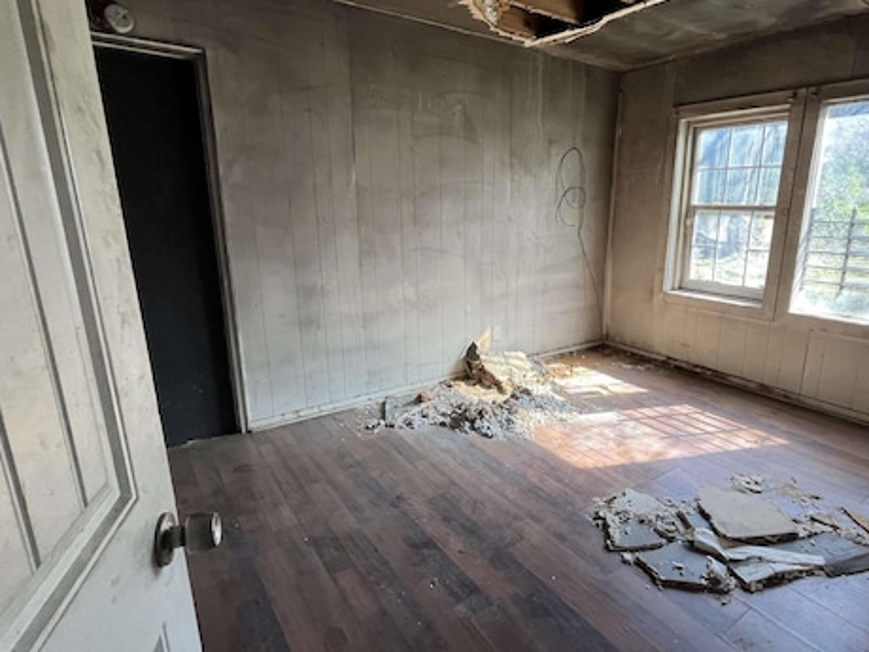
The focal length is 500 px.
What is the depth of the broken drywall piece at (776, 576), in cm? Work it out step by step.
Edge pixels: (737, 584), (815, 568)
Actual span ≈ 30.5 cm
Span in the image = √((815 − 737)² + (584 − 568)²) = 80 px
Depth = focal length × actual span / span in the image = 500 × 30.5 / 80 = 190.6 cm
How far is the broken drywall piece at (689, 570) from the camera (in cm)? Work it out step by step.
Edge pixels: (632, 562), (729, 572)
Actual span ≈ 38.0 cm
Span in the image = √((729 − 632)² + (572 − 562)²) = 98 px
Depth = focal length × actual span / span in the image = 500 × 38.0 / 98 = 193.9 cm
